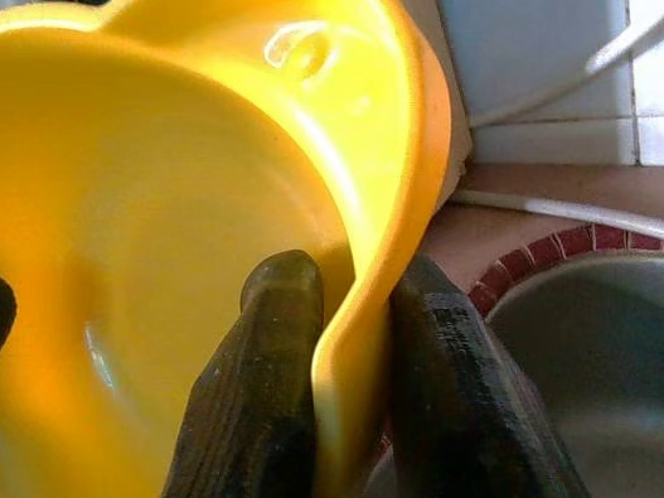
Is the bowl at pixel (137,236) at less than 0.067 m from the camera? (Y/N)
N
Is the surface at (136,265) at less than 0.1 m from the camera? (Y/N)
N
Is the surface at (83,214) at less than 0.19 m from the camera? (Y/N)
Y
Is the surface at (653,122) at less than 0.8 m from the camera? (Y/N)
Y
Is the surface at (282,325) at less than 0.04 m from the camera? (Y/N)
N
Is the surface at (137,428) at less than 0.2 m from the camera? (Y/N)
Y
